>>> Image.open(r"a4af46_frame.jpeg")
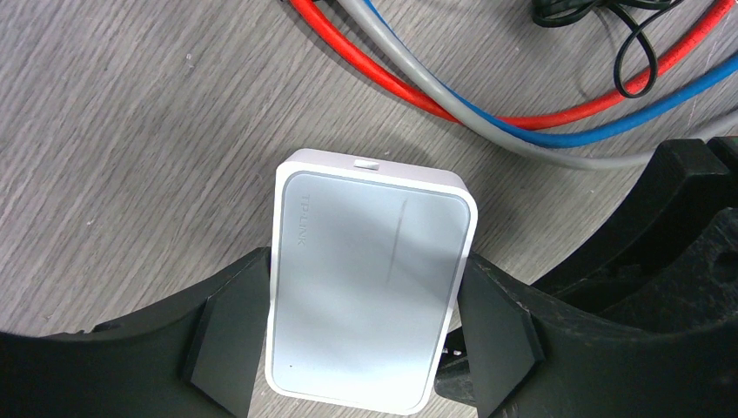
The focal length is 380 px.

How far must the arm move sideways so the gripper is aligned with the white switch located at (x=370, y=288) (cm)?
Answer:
0.4 cm right
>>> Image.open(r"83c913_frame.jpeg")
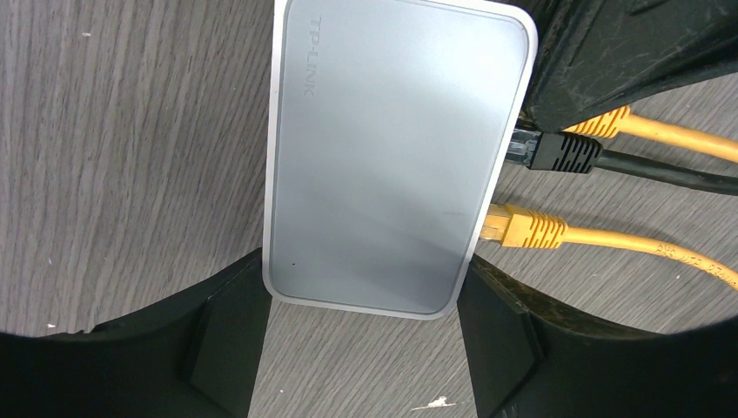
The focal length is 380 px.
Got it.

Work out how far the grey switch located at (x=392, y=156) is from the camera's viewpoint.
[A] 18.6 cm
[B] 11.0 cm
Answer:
B
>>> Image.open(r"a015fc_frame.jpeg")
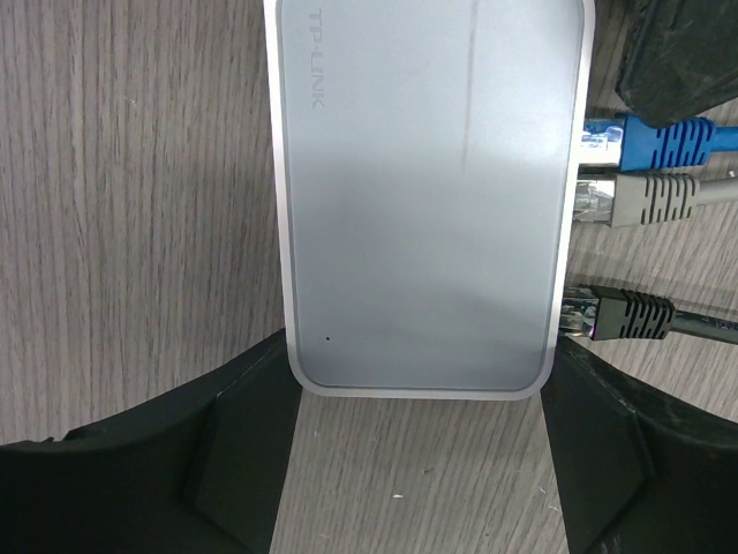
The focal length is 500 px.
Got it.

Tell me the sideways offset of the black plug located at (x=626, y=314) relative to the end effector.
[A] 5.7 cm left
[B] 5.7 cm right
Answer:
B
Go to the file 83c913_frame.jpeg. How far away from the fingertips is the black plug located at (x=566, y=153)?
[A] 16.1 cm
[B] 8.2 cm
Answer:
B
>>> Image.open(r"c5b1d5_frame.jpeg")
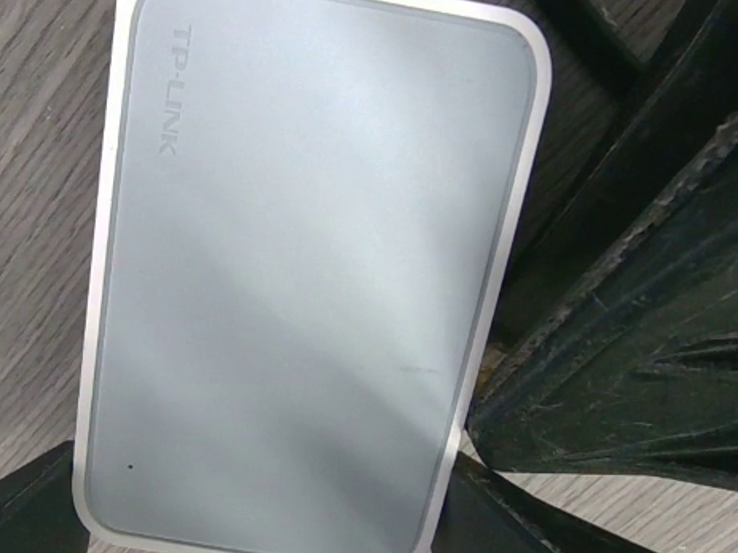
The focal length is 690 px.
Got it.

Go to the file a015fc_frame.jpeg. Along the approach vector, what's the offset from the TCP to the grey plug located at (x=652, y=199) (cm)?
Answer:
1.2 cm
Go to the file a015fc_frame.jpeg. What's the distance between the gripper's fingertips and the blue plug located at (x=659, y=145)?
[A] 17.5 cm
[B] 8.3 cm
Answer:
B
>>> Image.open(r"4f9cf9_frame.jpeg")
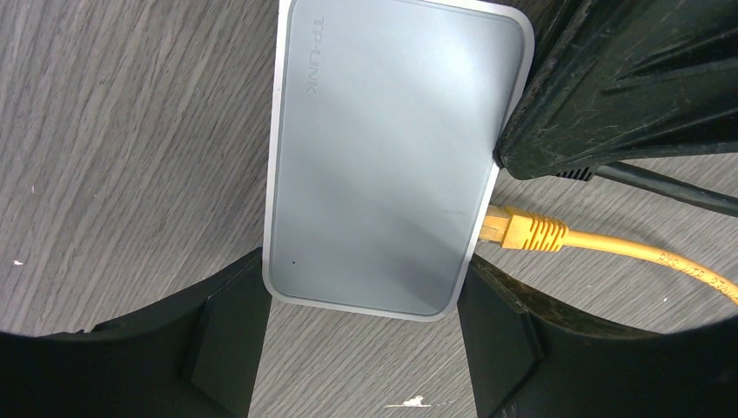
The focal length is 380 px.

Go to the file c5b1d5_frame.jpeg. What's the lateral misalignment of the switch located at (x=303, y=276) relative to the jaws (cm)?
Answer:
0.9 cm right
